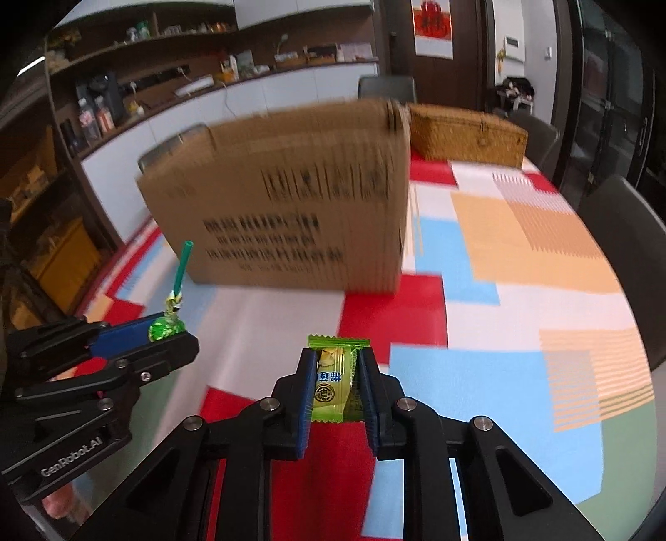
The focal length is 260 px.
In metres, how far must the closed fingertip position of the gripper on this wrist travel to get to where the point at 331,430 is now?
0.08

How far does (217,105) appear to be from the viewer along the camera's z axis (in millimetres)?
1126

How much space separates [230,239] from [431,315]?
0.633ft

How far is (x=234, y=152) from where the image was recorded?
14.5cm

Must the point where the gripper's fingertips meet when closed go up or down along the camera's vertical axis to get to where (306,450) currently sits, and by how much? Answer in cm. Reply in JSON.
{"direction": "down", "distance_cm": 8.2}

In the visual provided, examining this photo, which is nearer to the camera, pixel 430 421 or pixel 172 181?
pixel 430 421

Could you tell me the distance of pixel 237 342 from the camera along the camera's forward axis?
226mm

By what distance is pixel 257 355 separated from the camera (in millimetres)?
215

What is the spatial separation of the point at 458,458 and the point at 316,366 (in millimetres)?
67

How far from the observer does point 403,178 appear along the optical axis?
14.8 centimetres

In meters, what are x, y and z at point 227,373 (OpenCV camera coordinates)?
(-0.098, 0.077, 0.205)

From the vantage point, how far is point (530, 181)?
0.39 metres

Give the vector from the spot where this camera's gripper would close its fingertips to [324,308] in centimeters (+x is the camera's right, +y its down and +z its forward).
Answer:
(-1.2, -1.6, 11.2)

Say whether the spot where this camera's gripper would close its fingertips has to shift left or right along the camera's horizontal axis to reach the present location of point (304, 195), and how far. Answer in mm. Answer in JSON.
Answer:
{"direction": "left", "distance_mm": 23}

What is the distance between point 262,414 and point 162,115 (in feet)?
4.49

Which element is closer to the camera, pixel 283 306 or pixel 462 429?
pixel 462 429

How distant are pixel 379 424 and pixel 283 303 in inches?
7.66

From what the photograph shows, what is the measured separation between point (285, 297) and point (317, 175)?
137 millimetres

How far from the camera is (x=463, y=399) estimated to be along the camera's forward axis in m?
0.17

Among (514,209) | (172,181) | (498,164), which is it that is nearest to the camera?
(172,181)

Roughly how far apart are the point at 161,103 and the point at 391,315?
5.977ft

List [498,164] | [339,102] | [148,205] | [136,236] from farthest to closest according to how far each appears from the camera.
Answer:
[498,164] > [136,236] > [339,102] > [148,205]

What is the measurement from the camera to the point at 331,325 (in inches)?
8.99

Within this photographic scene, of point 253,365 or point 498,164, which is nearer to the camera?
point 253,365

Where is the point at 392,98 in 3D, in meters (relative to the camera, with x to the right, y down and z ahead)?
(0.351, -1.188, 1.277)

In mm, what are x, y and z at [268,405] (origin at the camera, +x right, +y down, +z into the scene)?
(-21, 37, 72)

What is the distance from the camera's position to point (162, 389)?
0.640 feet
